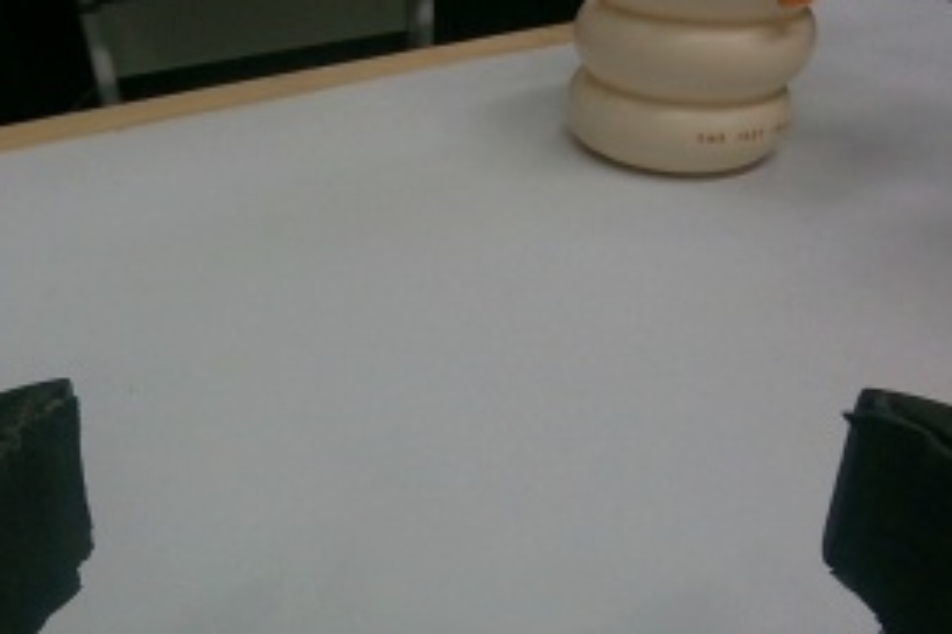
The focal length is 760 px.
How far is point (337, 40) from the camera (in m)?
1.82
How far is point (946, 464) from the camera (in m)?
0.07
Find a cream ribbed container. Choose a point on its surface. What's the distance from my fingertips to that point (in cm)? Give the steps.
Where the fingertips would meet: pixel (450, 436), depth ≈ 11.4 cm
Cream ribbed container: pixel (698, 33), depth ≈ 30.5 cm
Forward = object depth - fingertip depth = 30.5 - 11.4 = 19.1 cm
Right of the fingertips ≈ 11.7 cm
Down from the fingertips ≈ -15.0 cm
Straight-line distance = √(forward² + right² + down²) = √(19.1² + 11.7² + (-15.0)²) = 27.0 cm
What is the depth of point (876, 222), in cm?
30.9
